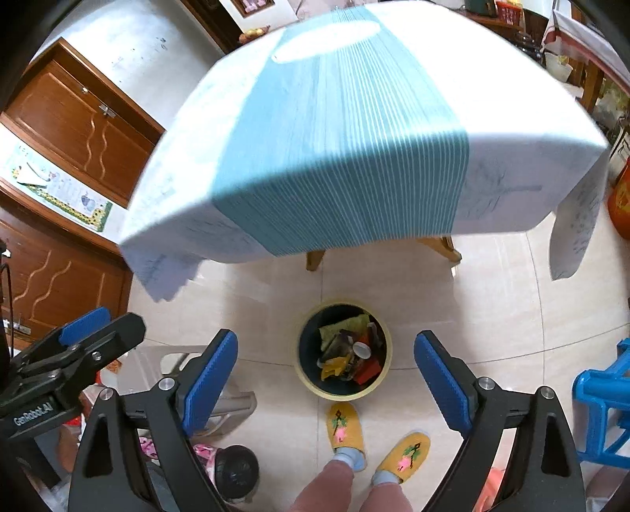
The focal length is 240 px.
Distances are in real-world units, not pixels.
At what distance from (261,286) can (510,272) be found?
39.49 inches

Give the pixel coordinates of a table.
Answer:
(512, 118)

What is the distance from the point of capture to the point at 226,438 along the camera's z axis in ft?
2.851

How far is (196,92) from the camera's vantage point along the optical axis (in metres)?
0.376

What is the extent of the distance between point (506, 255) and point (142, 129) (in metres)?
3.170

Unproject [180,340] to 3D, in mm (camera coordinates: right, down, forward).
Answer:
(-806, 425, 1180)

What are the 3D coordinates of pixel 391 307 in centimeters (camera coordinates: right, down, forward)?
(24.3, 14.0, 79.4)

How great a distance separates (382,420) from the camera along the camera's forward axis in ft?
2.193

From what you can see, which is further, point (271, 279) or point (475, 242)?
point (271, 279)

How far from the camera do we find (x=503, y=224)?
0.839ft

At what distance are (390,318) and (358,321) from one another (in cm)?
18.3

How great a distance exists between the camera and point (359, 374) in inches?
24.97

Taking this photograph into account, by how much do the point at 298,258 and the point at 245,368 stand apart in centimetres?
53.0

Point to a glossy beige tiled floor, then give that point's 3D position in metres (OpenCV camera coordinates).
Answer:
(492,315), at (0.567, 0.163, 0.637)

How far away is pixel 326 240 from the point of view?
1.047 feet

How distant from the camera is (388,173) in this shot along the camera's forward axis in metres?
0.196

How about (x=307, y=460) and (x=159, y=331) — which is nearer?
(x=307, y=460)

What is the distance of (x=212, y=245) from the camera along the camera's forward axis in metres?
0.336
